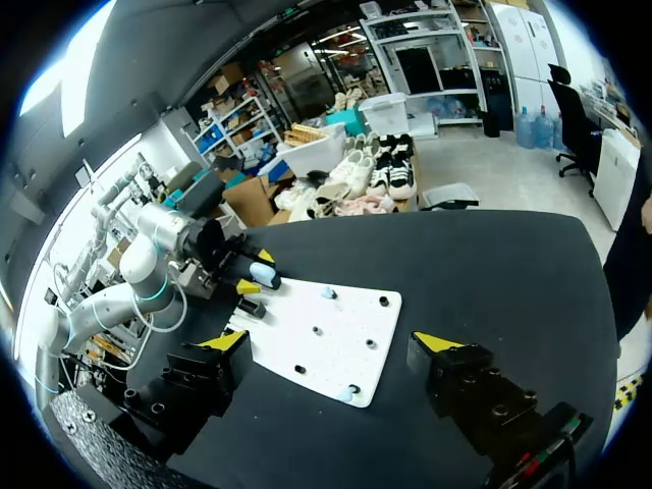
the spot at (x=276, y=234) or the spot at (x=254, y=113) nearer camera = the spot at (x=276, y=234)
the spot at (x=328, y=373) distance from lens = 24.5 centimeters
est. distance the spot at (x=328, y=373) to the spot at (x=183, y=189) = 386.8 centimeters
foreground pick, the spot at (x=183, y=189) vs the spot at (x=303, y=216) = the spot at (x=303, y=216)
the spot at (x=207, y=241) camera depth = 33.6 centimeters
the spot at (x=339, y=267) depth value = 37.0 centimeters
